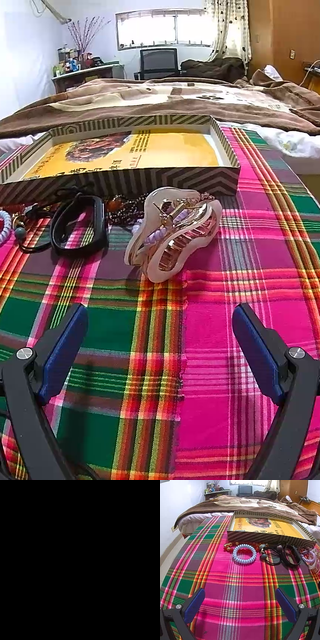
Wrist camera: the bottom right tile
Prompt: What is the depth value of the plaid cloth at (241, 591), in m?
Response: 0.14 m

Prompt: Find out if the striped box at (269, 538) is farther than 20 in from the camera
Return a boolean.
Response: False

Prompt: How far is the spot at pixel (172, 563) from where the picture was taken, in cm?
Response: 19 cm

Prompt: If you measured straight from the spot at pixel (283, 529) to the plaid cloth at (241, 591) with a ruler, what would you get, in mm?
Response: 313 mm

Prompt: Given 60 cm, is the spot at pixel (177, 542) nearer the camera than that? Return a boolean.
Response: False

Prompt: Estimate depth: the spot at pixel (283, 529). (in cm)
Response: 31 cm

